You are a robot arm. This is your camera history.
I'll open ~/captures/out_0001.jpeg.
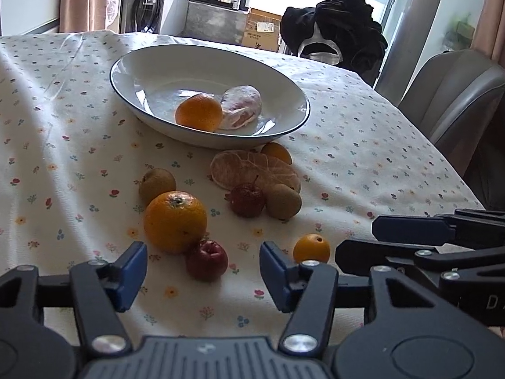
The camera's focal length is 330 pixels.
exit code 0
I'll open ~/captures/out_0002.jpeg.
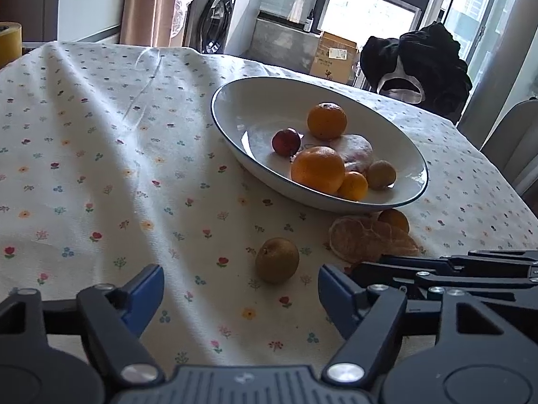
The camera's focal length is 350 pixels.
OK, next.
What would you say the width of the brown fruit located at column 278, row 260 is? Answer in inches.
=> 1.0 inches
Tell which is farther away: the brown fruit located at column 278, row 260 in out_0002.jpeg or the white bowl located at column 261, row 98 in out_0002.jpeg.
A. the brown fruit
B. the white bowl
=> B.
